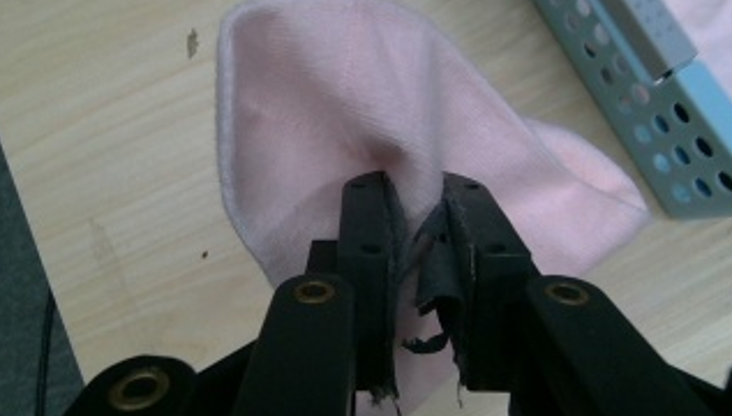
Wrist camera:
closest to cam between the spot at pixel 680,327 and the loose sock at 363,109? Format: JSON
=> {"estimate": "loose sock at 363,109"}
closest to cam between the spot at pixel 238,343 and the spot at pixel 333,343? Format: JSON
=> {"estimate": "spot at pixel 333,343"}
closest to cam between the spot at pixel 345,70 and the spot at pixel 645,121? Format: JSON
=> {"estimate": "spot at pixel 345,70"}
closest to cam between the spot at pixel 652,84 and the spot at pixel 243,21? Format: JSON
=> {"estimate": "spot at pixel 243,21"}
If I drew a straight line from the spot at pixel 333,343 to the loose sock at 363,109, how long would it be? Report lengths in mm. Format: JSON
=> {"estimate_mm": 53}
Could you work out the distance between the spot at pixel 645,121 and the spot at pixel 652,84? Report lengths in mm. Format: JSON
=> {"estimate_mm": 25}
